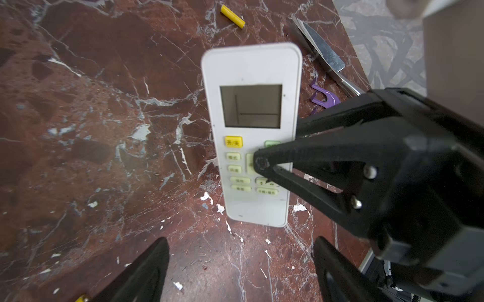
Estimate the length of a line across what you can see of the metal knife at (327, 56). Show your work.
Real size: about 3.9 cm
Edges: (319, 64), (333, 51)
Apparent size = sqrt((333 - 319)^2 + (64 - 51)^2) = 19 px
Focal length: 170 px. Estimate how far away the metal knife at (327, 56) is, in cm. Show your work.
Depth = focal length * real size / apparent size = 170 * 3.9 / 19 = 34.9 cm
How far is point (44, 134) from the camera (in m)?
0.15
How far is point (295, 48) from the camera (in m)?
0.08
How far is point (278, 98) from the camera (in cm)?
9.5
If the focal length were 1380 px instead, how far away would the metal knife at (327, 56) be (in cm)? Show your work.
Depth = focal length * real size / apparent size = 1380 * 3.9 / 19 = 283.3 cm
